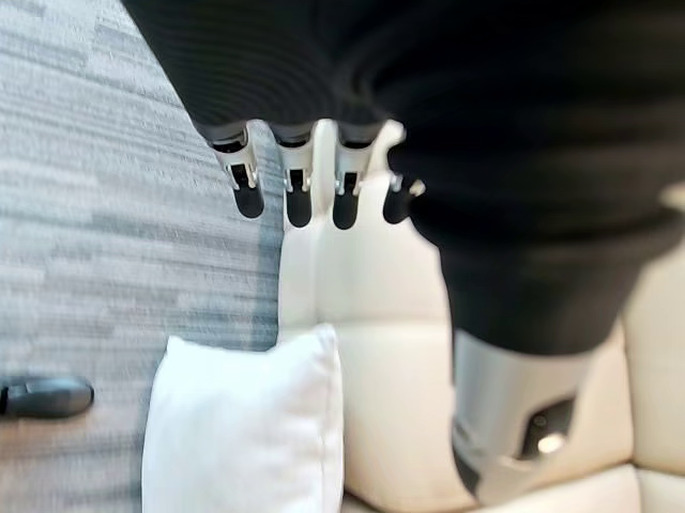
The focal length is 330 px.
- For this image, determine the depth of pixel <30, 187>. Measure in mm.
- Approx. 511 mm.
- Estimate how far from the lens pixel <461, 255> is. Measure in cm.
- Approx. 6.2 cm.
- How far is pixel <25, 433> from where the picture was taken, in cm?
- Approx. 46.6 cm.
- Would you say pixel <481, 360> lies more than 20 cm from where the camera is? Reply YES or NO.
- NO.
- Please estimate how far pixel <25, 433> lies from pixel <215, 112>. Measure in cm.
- Approx. 61.6 cm.
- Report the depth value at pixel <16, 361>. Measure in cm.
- Approx. 47.2 cm.
